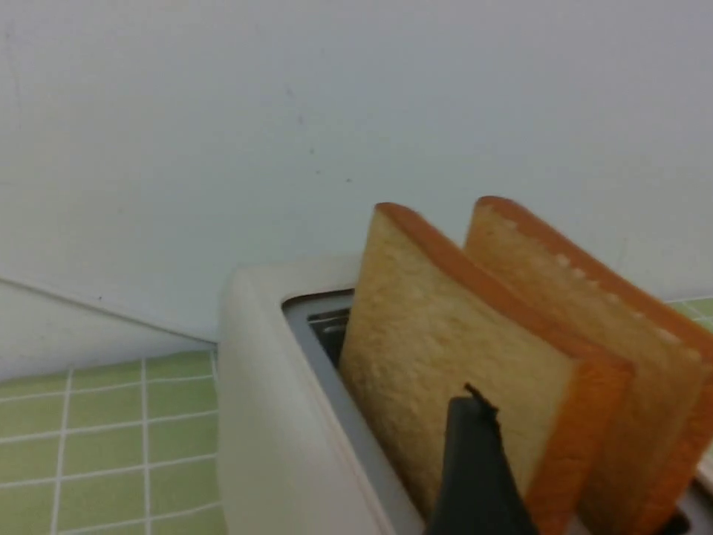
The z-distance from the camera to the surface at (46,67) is 39 centimetres.
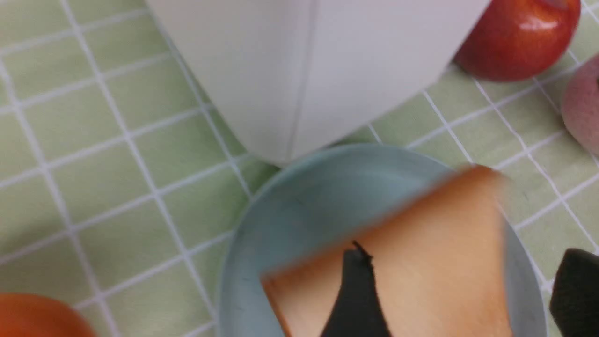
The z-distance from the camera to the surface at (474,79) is 32 centimetres.
